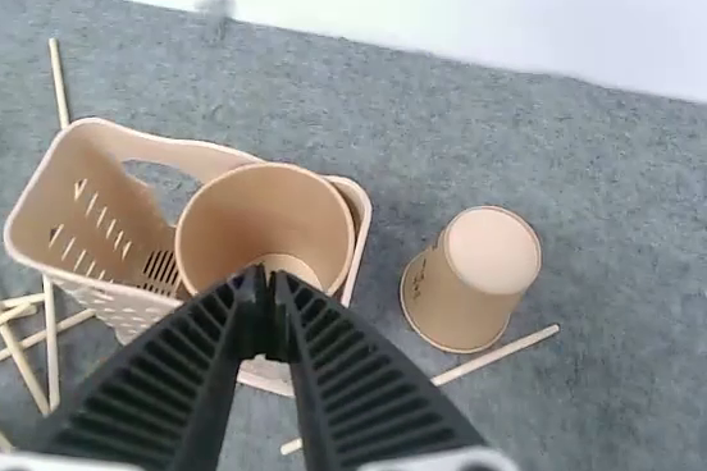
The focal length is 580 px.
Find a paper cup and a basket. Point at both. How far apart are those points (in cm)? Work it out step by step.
Paper cup: at (464, 286), depth ≈ 31.3 cm
Basket: at (87, 225), depth ≈ 29.6 cm
Gap across the image ≈ 20.0 cm
Depth gap = 31.3 - 29.6 = 1.7 cm
Total distance = √(gap across the image² + depth gap²) = √(20.0² + 1.7²) = 20.1 cm
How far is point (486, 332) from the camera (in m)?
0.35
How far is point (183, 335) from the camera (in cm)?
10.9
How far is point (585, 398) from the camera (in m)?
0.36
